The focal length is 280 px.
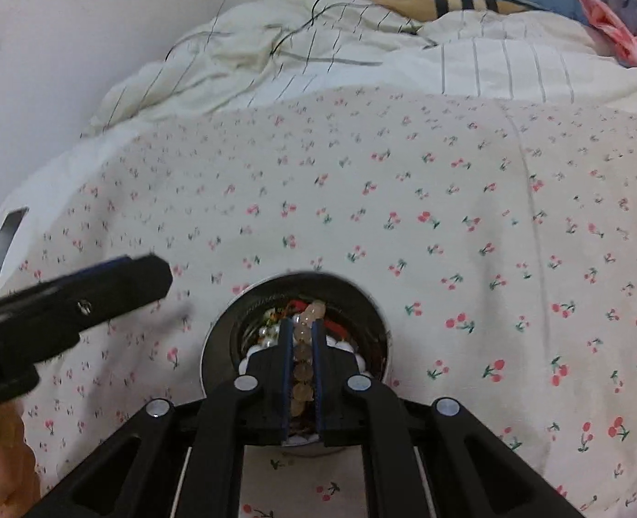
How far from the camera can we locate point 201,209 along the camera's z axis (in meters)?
0.286

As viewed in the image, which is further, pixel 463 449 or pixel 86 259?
pixel 86 259

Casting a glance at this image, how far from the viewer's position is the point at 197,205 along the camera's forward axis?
0.968ft

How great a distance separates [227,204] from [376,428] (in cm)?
26.4

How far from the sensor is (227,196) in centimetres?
29.1

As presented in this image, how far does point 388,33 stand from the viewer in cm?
46.7

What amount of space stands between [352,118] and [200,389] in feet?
1.071

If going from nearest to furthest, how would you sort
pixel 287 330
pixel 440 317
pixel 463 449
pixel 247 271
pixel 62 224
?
pixel 463 449 < pixel 287 330 < pixel 440 317 < pixel 247 271 < pixel 62 224

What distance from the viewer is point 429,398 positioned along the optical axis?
0.137 m

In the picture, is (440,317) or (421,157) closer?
(440,317)

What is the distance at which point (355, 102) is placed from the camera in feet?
1.130

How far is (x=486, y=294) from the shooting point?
0.156 m

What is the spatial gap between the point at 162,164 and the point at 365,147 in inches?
13.34

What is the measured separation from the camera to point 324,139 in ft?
0.998

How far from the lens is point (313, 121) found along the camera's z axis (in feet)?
1.129

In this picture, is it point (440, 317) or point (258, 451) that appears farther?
point (440, 317)

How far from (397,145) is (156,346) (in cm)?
29.4

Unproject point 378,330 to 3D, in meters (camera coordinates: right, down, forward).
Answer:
(0.029, 0.034, 0.132)

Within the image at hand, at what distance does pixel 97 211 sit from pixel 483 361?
0.466 metres

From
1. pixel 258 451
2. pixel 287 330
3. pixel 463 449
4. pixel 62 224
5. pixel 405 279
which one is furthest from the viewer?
pixel 62 224

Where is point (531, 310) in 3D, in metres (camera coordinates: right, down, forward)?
(0.129, 0.030, 0.135)

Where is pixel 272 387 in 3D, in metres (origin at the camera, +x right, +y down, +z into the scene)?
(-0.014, 0.039, 0.079)

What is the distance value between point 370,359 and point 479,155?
21.4 cm
